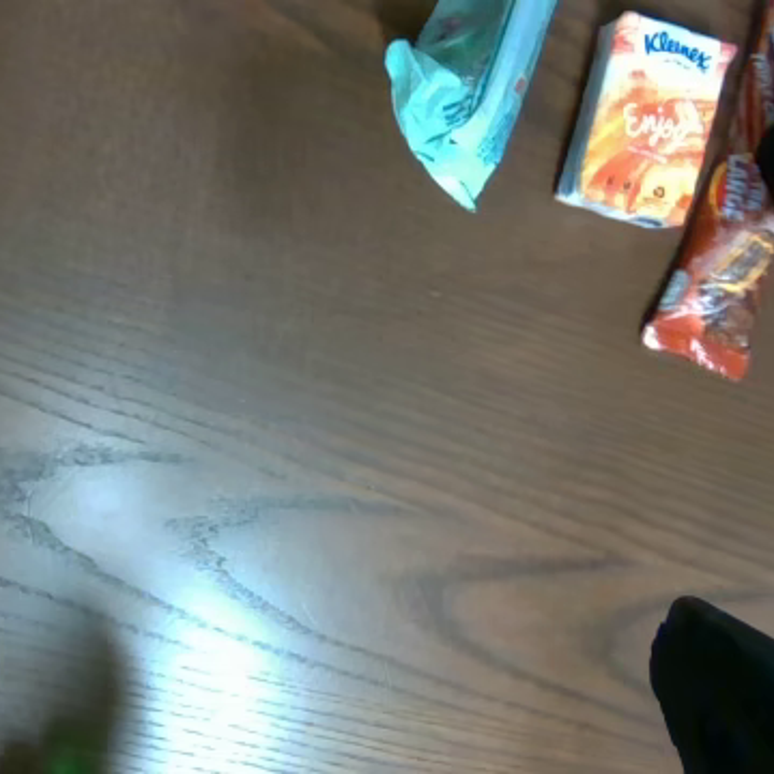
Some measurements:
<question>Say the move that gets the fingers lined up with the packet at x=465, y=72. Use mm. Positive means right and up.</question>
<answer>(+55, +64)</answer>
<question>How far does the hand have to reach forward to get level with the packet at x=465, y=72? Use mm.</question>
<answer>220</answer>
